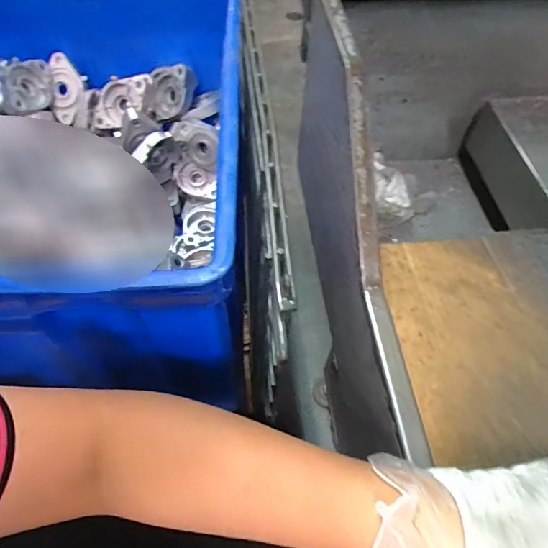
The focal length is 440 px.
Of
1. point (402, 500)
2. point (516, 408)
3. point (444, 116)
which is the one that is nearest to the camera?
point (402, 500)

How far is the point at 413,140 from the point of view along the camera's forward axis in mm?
662

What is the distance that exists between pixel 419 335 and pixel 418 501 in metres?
0.16

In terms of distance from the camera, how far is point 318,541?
0.829 feet

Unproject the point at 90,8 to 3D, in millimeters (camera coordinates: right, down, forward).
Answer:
(-252, -365, 606)

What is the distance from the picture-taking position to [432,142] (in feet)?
2.19

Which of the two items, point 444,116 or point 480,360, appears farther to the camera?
point 444,116

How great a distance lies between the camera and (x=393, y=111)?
61.2 centimetres

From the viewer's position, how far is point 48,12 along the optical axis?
24.16 inches

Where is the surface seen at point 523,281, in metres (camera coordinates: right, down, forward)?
(0.226, 0.007, 0.399)

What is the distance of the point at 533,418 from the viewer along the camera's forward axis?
32.6 cm

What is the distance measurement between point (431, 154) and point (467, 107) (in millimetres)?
87

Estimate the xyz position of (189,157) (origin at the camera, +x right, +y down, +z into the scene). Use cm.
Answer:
(-13.8, -18.9, 71.9)

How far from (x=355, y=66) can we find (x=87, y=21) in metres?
0.46

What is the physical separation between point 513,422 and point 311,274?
1.03 metres

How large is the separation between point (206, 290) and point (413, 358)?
0.17 metres

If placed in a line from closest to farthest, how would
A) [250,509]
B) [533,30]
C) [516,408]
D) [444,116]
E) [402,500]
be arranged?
[402,500] → [250,509] → [516,408] → [533,30] → [444,116]

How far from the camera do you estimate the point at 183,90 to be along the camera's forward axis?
672 millimetres

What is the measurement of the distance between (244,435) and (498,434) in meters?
0.19

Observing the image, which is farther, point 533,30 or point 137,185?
point 137,185

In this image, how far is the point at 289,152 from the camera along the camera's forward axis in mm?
1784

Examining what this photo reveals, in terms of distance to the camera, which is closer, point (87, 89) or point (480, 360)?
point (480, 360)

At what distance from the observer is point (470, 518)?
0.758ft
